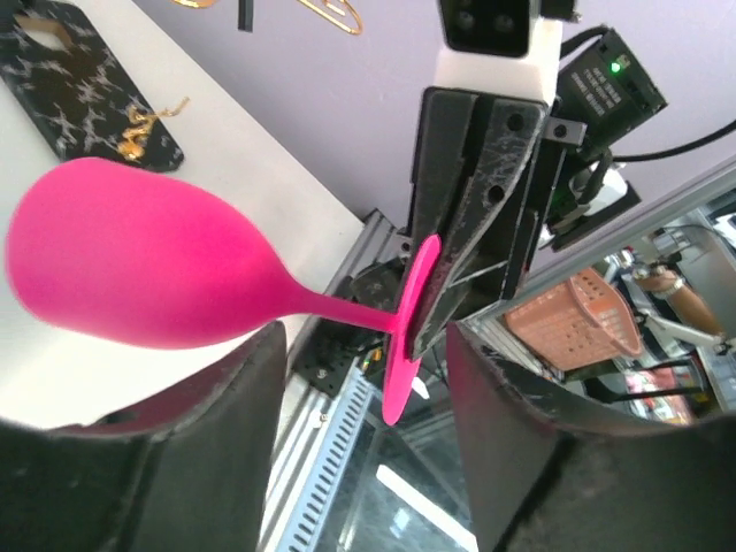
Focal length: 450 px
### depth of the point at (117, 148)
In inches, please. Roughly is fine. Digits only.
20

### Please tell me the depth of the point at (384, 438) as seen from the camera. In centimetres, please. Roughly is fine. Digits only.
58

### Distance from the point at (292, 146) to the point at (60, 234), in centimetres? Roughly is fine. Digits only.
70

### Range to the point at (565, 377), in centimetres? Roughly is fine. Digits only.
111

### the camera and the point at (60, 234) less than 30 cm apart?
Yep

